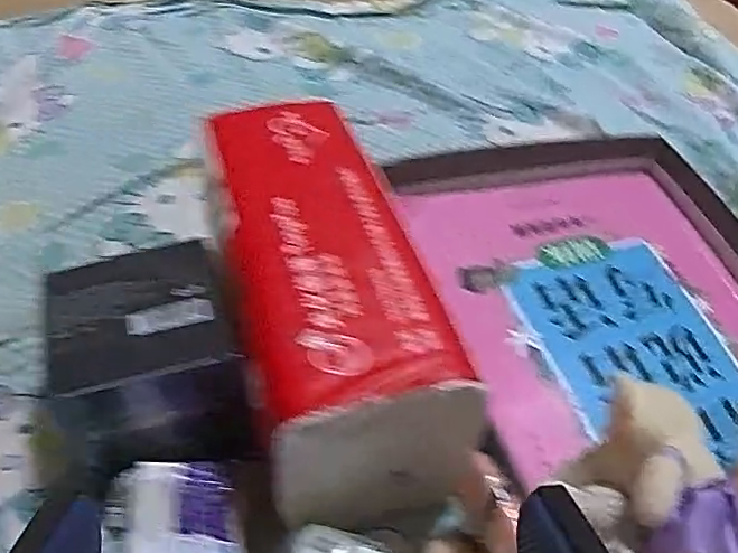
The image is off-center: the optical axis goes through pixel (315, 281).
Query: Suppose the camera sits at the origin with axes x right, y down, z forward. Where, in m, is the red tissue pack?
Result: (0.018, 0.029, 0.209)
